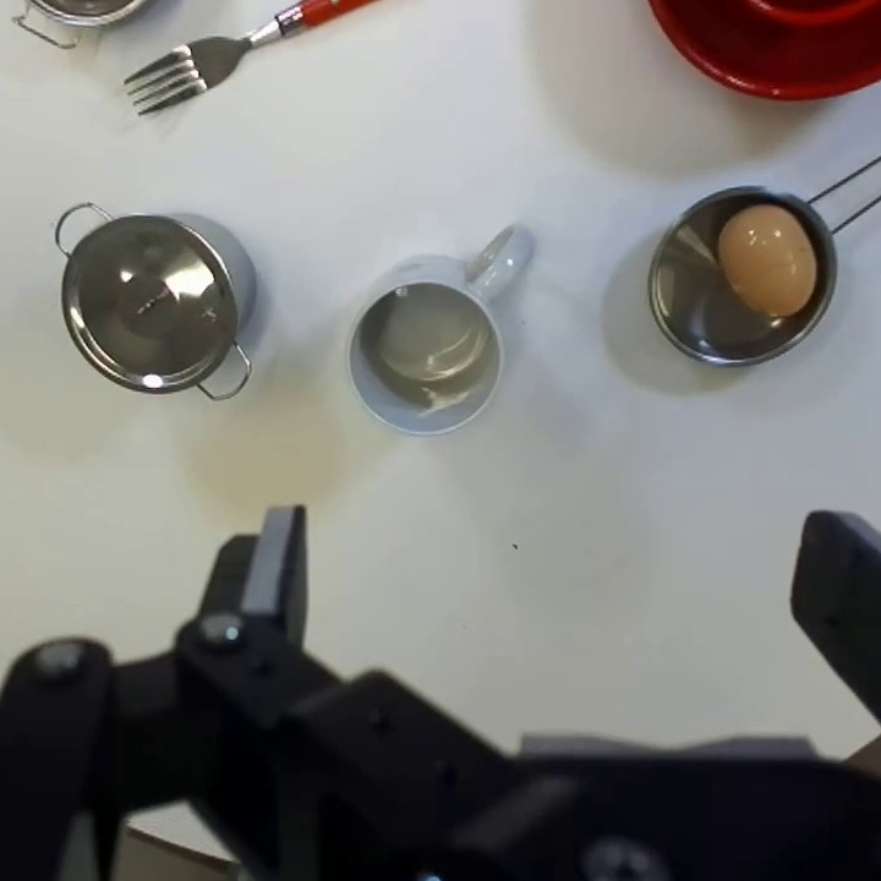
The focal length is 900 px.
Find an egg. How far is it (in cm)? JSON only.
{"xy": [766, 255], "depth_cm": 47.0}
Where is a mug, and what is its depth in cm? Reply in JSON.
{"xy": [423, 353], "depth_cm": 54.5}
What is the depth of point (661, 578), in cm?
58.0
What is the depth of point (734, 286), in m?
0.492
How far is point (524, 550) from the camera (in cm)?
58.6
